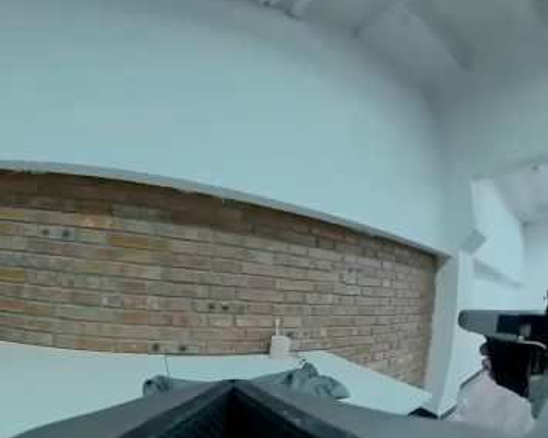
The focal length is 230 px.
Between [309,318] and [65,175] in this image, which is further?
[309,318]

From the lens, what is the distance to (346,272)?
1.282 m

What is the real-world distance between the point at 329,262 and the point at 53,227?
1.281 meters

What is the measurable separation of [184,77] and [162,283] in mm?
859

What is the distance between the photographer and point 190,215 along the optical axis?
919 mm

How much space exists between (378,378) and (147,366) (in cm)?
87.9

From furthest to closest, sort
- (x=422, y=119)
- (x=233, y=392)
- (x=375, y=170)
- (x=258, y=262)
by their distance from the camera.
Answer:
1. (x=422, y=119)
2. (x=375, y=170)
3. (x=258, y=262)
4. (x=233, y=392)

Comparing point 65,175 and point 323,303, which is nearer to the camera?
point 65,175

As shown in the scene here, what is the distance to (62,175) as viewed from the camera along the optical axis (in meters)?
0.693

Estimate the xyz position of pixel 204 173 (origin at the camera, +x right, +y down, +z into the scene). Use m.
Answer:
(-0.250, -0.175, 0.841)

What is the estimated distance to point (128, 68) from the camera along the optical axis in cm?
78.4

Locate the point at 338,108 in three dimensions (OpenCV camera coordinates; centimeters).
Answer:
(37.3, -62.6, 131.6)

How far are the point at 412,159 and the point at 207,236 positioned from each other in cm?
155.1

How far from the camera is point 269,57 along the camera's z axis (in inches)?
45.30

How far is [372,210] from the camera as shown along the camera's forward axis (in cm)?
127.3

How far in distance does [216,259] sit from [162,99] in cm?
68.6

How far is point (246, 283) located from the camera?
3.188 ft

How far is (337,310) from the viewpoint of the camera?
47.06 inches

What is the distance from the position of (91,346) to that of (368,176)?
5.078 ft

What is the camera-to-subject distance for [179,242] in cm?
87.0

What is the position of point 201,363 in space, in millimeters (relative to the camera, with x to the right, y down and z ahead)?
(-258, 535, 721)

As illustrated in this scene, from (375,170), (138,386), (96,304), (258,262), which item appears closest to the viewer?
(138,386)
